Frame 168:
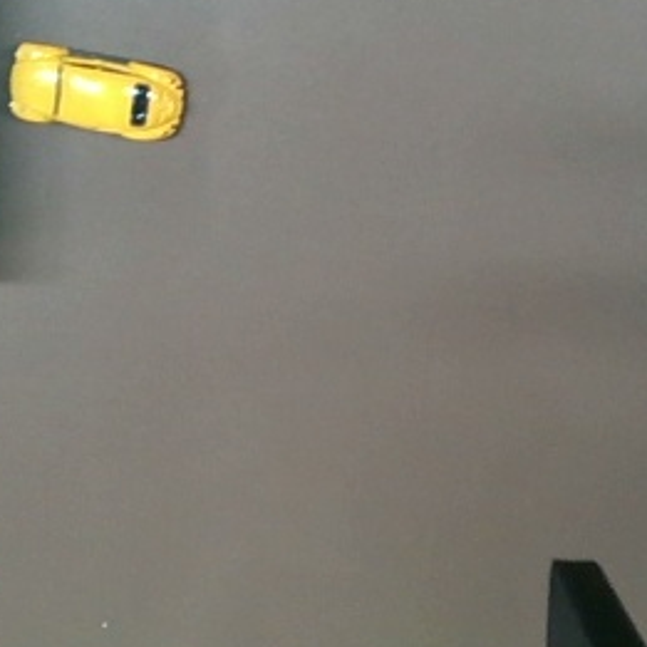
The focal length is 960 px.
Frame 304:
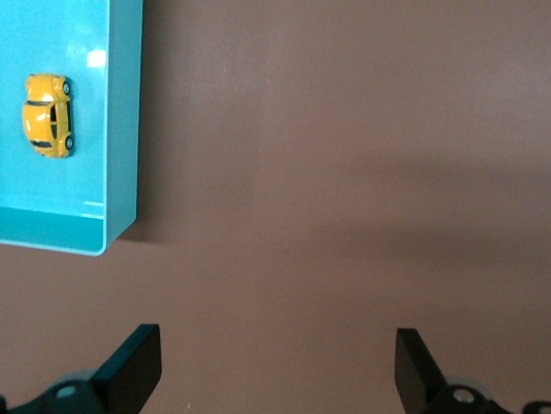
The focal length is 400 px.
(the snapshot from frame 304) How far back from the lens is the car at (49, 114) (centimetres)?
48.6 cm
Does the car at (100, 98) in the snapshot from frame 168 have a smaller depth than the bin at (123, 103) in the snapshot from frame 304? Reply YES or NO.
NO
